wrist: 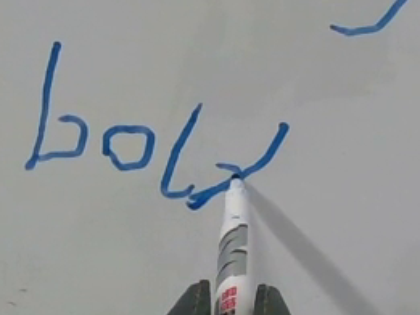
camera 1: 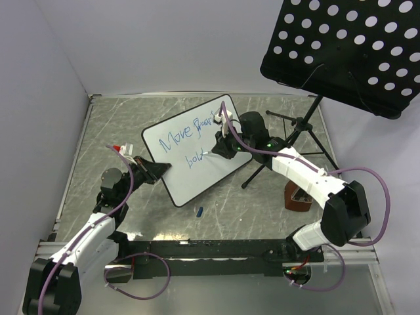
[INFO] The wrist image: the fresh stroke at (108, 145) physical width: 1.7 centimetres
